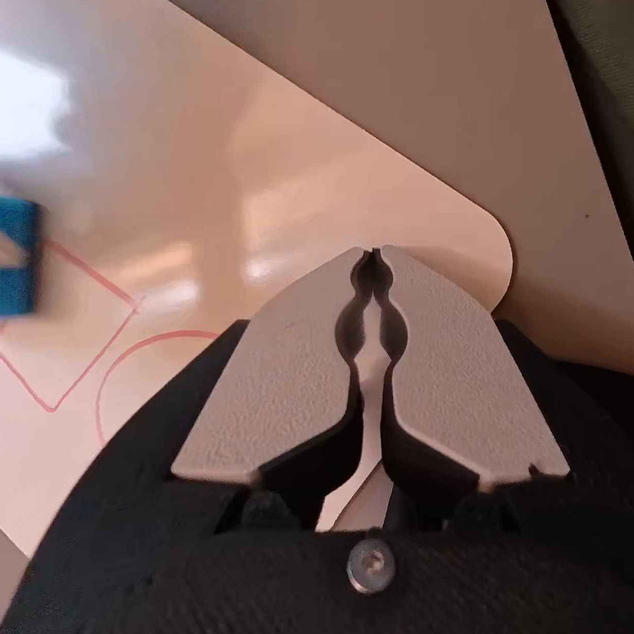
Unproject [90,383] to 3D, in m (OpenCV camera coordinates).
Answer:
(-0.093, 0.026, 0.193)

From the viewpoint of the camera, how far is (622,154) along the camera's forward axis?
4.54 inches

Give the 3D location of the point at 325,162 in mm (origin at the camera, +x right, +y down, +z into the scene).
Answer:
(4, -58, 149)

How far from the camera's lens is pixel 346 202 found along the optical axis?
0.148 meters

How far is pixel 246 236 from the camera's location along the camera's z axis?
162 mm

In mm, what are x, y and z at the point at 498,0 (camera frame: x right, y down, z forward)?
(61, -107, 123)

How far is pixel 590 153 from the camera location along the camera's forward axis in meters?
0.118

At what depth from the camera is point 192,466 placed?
0.070 metres

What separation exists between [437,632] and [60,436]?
197 millimetres

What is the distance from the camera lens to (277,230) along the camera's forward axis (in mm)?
158

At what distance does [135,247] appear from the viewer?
0.589 feet

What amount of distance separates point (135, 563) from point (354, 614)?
0.097 feet

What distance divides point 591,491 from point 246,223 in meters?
0.138

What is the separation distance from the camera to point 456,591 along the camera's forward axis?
0.160 ft

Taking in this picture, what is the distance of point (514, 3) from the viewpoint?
0.121 metres
